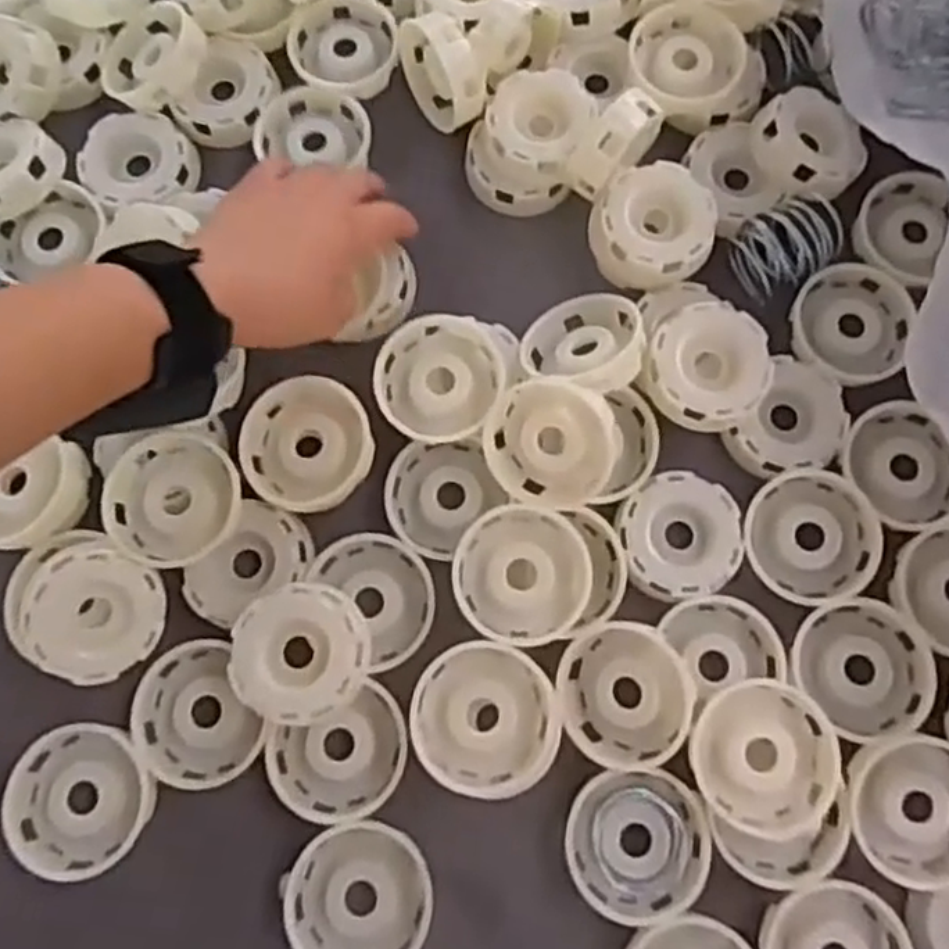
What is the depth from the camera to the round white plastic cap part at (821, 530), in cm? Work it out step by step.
Opposite edges: (744, 538), (883, 538)
Physical size parallel to the image plane ≈ 7.3 cm
Apparent size = 883 − 744 = 139 px
Focal length ≈ 940 px
Depth = focal length × physical size / apparent size = 940 × 7.3 / 139 = 49.4 cm
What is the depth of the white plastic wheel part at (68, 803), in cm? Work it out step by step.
Opposite edges: (78, 723), (78, 883)
Physical size parallel to the image plane ≈ 7.8 cm
Apparent size = 883 − 723 = 160 px
Depth = focal length × physical size / apparent size = 940 × 7.8 / 160 = 45.8 cm
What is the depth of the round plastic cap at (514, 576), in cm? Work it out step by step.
Opposite edges: (522, 505), (522, 648)
Physical size parallel to the image plane ≈ 7.1 cm
Apparent size = 648 − 505 = 143 px
Depth = focal length × physical size / apparent size = 940 × 7.1 / 143 = 46.7 cm
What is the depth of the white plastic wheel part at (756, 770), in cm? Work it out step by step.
Opposite edges: (765, 679), (765, 839)
Physical size parallel to the image plane ≈ 7.6 cm
Apparent size = 839 − 679 = 160 px
Depth = focal length × physical size / apparent size = 940 × 7.6 / 160 = 44.6 cm
